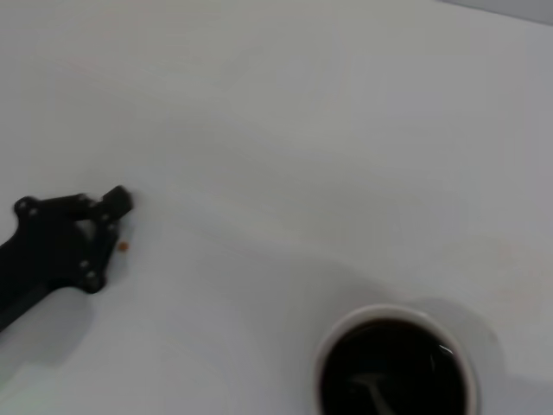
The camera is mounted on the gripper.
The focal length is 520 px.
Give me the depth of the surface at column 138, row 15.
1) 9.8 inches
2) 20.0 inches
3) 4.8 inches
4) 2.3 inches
2) 20.0 inches
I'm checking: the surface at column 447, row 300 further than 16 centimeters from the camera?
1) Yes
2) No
1) Yes
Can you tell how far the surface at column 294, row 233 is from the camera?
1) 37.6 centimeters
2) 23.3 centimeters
1) 37.6 centimeters
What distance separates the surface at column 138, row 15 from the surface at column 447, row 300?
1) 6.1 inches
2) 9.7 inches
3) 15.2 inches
3) 15.2 inches
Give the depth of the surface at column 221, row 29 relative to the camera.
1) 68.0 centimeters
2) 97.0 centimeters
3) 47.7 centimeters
3) 47.7 centimeters
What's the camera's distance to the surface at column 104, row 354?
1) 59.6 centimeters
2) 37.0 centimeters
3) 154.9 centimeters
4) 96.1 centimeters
2) 37.0 centimeters
